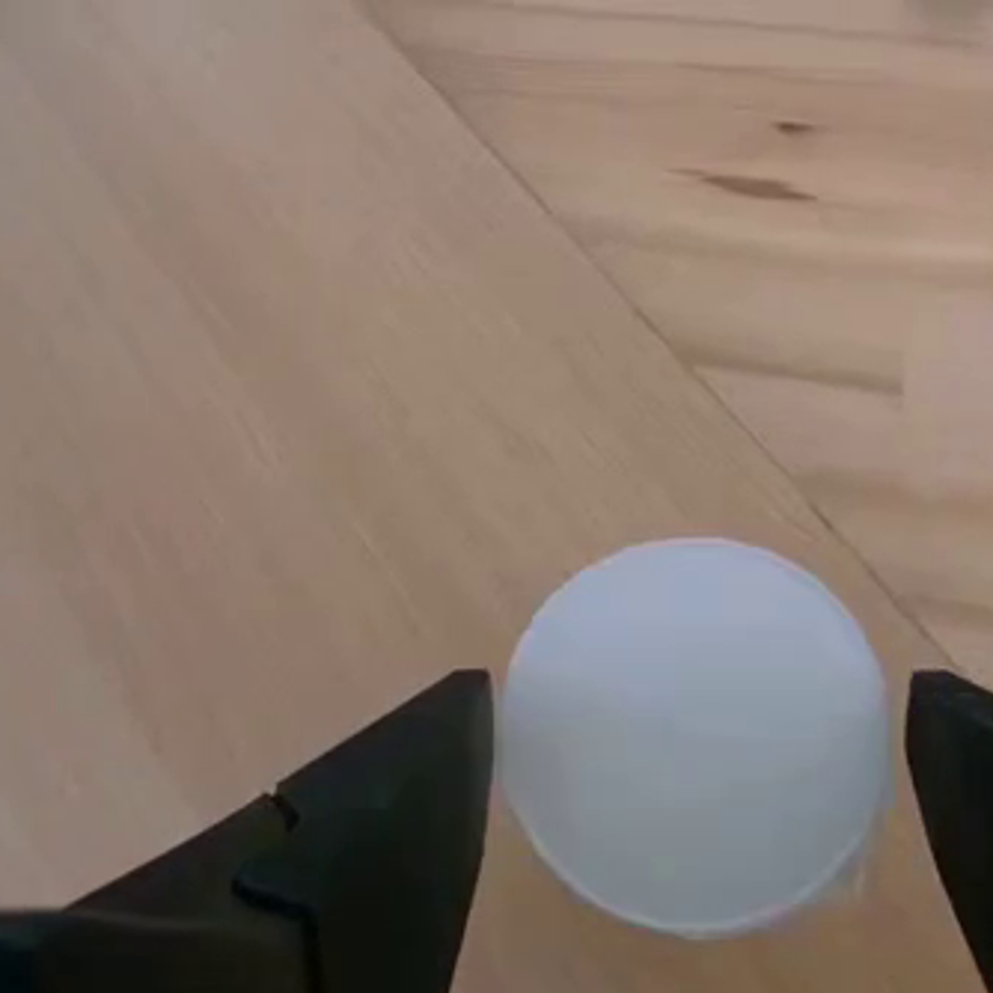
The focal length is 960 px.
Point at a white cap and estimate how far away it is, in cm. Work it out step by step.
Pixel: (697, 712)
Edge pixels: (694, 539), (694, 935)
Size in pixels = 935 - 539 = 396 px
Physical size ≈ 4.3 cm
Depth = focal length · physical size / size in pixels = 960 · 4.3 / 396 = 10.4 cm
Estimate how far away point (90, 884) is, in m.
0.17
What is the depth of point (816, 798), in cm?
10.2
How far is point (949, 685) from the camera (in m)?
0.10
